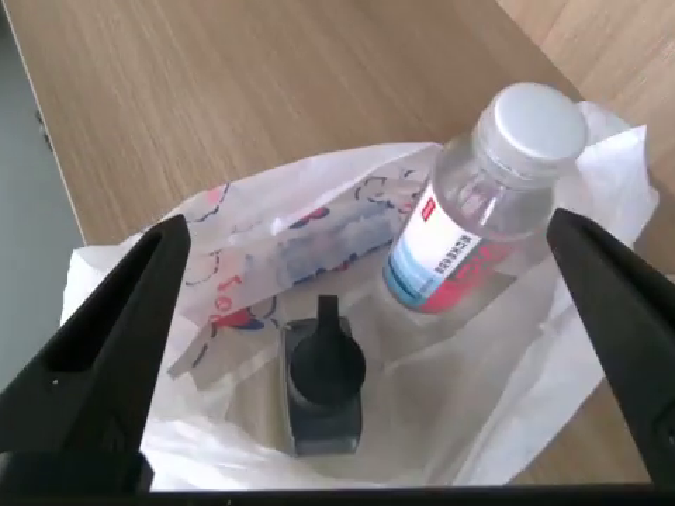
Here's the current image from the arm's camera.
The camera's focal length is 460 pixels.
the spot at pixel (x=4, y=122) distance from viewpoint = 103 cm
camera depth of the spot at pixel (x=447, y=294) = 27 cm
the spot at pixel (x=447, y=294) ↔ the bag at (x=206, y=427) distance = 15 cm
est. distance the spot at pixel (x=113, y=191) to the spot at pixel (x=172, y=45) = 16 cm
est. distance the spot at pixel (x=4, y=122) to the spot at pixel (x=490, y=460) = 124 cm
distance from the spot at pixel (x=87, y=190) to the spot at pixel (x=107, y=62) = 13 cm
